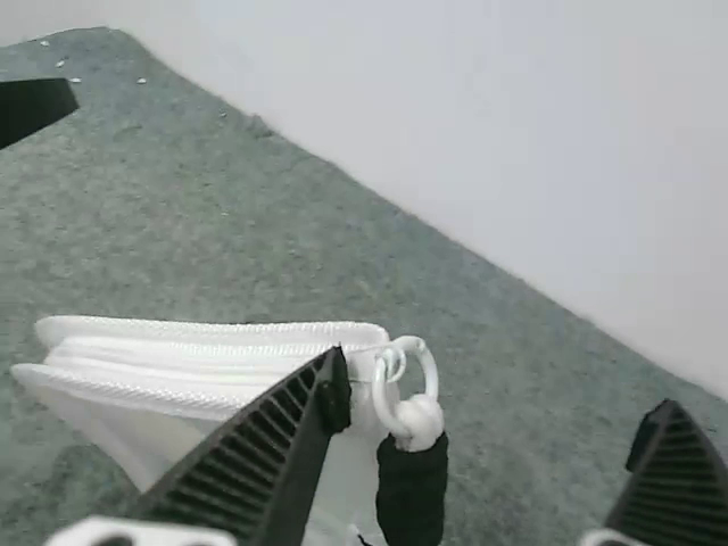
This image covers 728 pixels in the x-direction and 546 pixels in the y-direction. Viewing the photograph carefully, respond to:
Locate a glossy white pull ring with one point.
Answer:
(408,393)

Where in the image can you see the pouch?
(138,398)

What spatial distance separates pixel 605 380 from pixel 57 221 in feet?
1.341

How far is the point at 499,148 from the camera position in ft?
1.342

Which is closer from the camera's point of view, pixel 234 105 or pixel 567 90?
pixel 567 90

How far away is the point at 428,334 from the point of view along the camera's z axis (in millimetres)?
367

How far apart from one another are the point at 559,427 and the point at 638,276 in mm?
143

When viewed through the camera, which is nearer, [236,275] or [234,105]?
[236,275]

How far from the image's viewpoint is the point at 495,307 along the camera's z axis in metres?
0.396

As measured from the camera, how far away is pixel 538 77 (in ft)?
1.204

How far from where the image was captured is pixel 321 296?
0.370 m

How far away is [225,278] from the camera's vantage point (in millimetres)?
359

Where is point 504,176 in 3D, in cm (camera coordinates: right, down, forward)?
(10.6, -7.9, 41.9)

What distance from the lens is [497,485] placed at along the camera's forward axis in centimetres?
31.2

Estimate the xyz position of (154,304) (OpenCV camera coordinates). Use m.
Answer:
(-0.144, 0.020, 0.336)

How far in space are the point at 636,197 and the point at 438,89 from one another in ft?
0.560

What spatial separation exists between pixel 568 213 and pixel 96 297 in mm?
347

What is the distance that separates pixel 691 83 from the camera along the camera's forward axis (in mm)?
322
